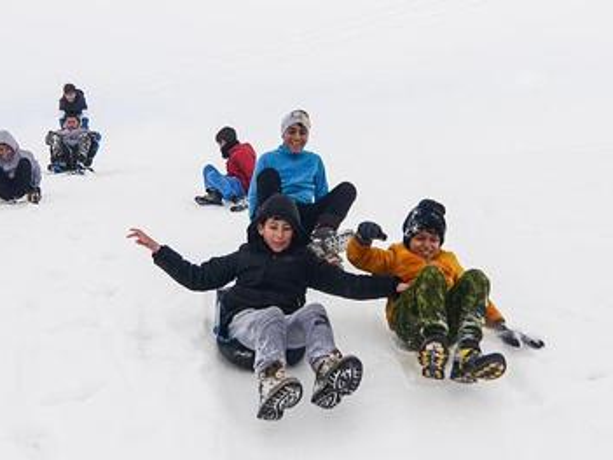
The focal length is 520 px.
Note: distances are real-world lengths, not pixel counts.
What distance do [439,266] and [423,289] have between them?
30cm

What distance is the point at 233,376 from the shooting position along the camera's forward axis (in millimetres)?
3945

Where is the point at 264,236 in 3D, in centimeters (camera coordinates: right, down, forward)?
(-34, 6, 428)

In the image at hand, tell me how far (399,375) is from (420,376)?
0.48ft

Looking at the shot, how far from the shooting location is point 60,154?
13.3m

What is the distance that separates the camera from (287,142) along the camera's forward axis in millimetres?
6142

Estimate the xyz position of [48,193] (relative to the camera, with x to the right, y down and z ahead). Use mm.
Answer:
(-5091, -733, 9644)

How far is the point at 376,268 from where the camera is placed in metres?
4.71

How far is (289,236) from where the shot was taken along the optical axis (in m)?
4.26

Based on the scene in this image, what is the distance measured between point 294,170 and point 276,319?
2643 millimetres

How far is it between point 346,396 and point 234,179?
5690mm

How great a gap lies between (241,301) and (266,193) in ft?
6.68

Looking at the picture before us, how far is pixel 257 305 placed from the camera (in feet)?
13.4

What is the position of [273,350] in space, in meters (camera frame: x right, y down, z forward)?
(-0.22, 0.81, 3.54)

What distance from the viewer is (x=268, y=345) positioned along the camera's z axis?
358cm

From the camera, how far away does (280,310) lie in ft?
13.2

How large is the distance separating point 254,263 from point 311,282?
492 millimetres

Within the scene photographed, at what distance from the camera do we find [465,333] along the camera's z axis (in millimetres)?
3905
